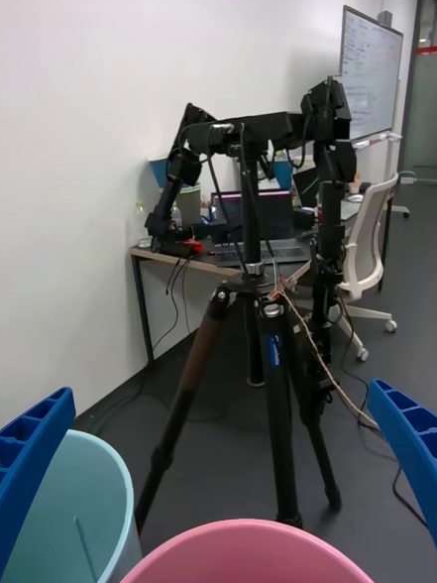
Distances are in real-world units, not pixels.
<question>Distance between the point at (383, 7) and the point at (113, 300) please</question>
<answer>Roughly 4.5 metres.</answer>
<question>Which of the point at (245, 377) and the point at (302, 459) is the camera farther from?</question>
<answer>The point at (245, 377).</answer>
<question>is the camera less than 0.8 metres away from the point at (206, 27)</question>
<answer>No.</answer>
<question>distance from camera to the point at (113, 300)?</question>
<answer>Roughly 1.8 metres.</answer>
